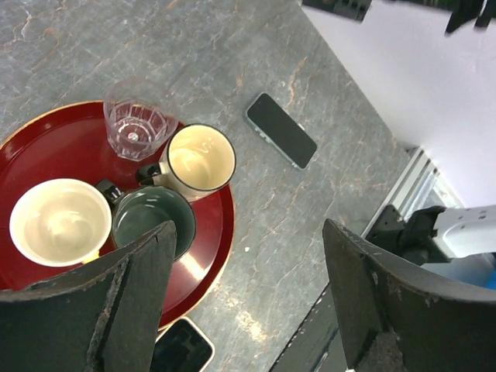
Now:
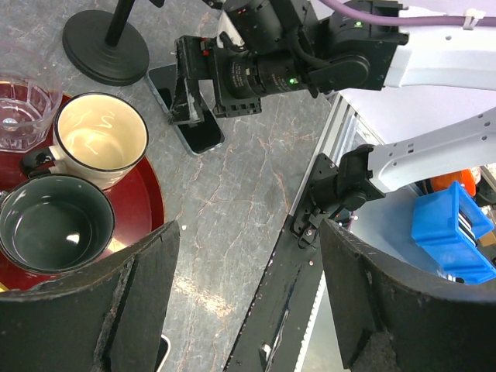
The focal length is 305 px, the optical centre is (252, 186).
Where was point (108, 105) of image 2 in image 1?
[209, 135]
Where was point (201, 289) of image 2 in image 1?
[250, 309]
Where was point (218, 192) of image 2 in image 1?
[283, 223]
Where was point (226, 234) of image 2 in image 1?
[283, 264]
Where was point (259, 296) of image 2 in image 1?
[301, 330]
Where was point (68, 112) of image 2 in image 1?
[178, 136]
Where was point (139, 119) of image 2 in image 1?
[231, 151]
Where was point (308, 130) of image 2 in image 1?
[381, 180]
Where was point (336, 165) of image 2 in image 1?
[404, 219]
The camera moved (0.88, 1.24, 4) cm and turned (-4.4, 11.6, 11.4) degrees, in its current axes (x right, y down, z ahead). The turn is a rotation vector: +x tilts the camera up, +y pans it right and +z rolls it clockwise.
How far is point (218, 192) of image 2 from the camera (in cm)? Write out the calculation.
In image 1: (283, 223)
Lens distortion: small
With the camera's turn undone = (283, 223) rotated by (4.4, -11.6, -11.4) degrees = (226, 199)
Disparity in x = 226 - 218 = 8 px, too small to triangulate
Estimated depth ≈ 48.0 cm
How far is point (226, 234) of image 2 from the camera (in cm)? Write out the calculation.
In image 1: (283, 264)
Lens distortion: small
With the camera's turn undone = (283, 264) rotated by (4.4, -11.6, -11.4) degrees = (234, 238)
Disparity in x = 234 - 226 = 8 px, too small to triangulate
Estimated depth ≈ 46.7 cm
